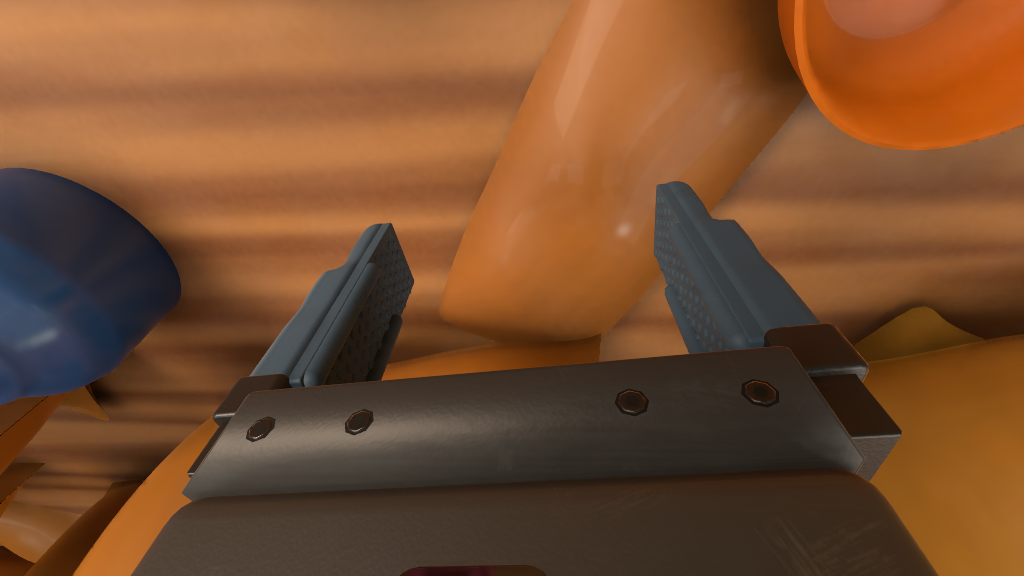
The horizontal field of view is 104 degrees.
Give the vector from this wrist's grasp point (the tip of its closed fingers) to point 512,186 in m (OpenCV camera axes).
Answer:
(-0.004, -0.030, 0.045)

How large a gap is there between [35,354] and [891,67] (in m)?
0.392

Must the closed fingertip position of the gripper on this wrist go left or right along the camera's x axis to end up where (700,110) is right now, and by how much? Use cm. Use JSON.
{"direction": "right", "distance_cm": 7.2}

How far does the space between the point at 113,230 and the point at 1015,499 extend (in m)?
0.439

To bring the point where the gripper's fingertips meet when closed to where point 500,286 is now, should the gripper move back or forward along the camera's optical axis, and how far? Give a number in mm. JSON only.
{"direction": "forward", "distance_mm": 70}

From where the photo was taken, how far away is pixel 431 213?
22.1 centimetres

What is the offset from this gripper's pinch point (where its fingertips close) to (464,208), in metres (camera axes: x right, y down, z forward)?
(-0.030, -0.024, 0.066)

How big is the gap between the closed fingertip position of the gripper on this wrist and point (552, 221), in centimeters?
4.6

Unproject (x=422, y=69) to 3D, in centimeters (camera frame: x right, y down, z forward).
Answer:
(-3.9, -9.6, 17.8)

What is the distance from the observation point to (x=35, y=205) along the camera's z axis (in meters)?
0.199

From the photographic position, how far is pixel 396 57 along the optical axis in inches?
6.90

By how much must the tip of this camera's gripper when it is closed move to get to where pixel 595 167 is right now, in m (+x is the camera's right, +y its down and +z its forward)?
(0.032, -0.033, 0.023)

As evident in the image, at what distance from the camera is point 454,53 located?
0.173 metres

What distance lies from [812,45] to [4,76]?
349mm

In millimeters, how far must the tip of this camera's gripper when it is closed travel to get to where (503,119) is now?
70

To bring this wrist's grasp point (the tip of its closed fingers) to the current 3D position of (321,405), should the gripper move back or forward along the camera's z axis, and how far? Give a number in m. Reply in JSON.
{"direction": "back", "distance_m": 0.082}

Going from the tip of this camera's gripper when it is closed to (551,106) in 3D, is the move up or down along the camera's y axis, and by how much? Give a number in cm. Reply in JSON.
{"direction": "up", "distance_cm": 5.9}

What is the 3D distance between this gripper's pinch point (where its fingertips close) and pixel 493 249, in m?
0.064

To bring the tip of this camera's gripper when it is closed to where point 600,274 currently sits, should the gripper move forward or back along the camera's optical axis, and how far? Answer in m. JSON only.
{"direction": "forward", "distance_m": 0.055}

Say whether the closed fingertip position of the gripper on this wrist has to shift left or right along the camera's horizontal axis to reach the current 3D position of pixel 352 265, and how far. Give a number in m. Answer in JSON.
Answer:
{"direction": "left", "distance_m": 0.055}
